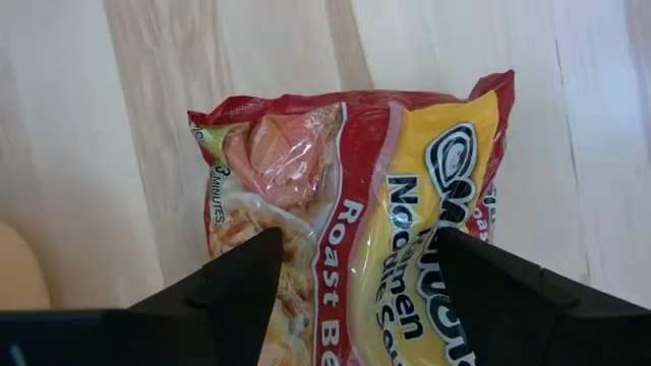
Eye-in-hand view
I want to know the distance between the gripper fingertips and the red noodle packet at (x=346, y=212). Roughly is fine.
0.02 m
